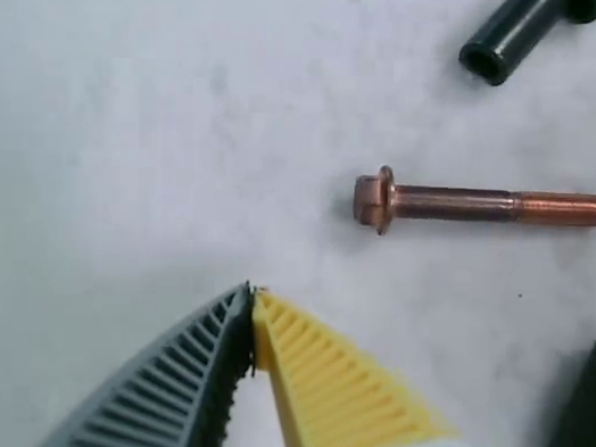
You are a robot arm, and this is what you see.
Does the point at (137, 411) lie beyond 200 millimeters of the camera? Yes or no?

No.

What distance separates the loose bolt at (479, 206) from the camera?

About 151 millimeters.

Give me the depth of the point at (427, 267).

About 157 millimeters.

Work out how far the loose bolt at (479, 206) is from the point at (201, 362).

About 93 millimeters.

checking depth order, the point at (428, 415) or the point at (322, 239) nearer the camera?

The point at (428, 415).

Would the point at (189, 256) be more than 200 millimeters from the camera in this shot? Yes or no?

No.

